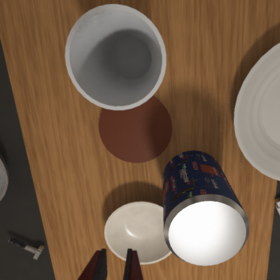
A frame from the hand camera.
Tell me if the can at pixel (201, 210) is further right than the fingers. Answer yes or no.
Yes.
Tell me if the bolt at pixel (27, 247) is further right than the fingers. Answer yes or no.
No.
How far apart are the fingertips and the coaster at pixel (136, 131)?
It's 19.9 centimetres.
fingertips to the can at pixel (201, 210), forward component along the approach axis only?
9.2 centimetres in the pointing direction.
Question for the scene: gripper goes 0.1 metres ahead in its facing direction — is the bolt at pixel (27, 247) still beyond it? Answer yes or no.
Yes.
